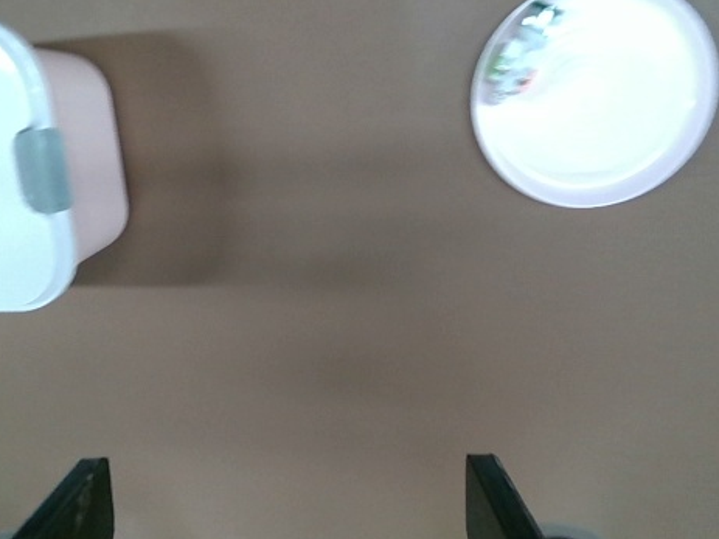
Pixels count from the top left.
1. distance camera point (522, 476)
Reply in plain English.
Point (522, 476) has a depth from the camera of 24.6 inches.
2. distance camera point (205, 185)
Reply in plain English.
Point (205, 185) has a depth from the camera of 23.5 inches.
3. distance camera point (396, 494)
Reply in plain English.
Point (396, 494) has a depth from the camera of 25.9 inches.
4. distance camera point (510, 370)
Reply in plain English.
Point (510, 370) has a depth from the camera of 23.4 inches.
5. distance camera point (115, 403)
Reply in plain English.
Point (115, 403) has a depth from the camera of 27.4 inches.
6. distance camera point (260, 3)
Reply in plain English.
Point (260, 3) has a depth from the camera of 21.0 inches.
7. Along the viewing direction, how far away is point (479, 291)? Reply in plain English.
Looking through the camera, point (479, 291) is about 22.7 inches away.
